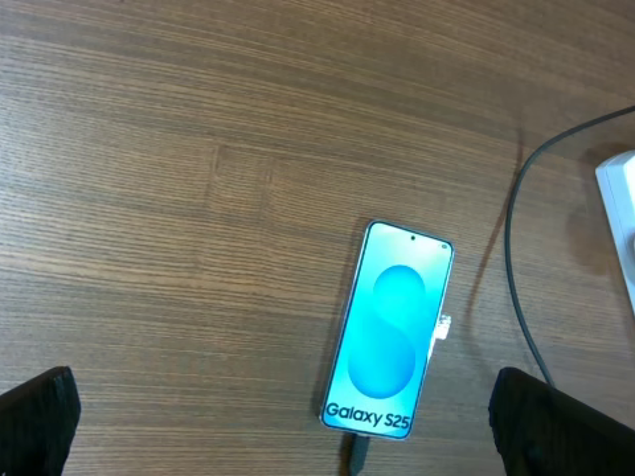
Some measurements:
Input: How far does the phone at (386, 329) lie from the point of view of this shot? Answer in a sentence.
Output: The phone at (386, 329) sits 12.0 in from the camera.
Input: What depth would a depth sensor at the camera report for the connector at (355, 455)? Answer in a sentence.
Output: The distance between the lens and the connector at (355, 455) is 11.9 in.
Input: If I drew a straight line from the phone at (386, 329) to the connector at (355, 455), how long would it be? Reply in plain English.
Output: Straight-line distance, the phone at (386, 329) to the connector at (355, 455): 3.6 in.
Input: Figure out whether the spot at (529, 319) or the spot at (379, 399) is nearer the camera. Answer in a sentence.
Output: In this photo, of the spot at (379, 399) and the spot at (529, 319), the one closer to the camera is the spot at (379, 399).
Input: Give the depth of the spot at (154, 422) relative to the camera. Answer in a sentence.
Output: The depth of the spot at (154, 422) is 10.3 in.
